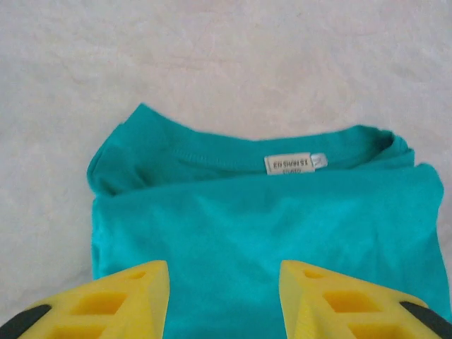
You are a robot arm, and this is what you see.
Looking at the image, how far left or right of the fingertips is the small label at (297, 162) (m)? right by 0.05
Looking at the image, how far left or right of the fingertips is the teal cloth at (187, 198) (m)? left by 0.02
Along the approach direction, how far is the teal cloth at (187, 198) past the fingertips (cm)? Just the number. 5
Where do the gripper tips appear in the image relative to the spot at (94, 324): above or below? above
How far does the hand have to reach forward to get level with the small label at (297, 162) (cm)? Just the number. 11
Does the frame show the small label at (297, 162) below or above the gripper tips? above
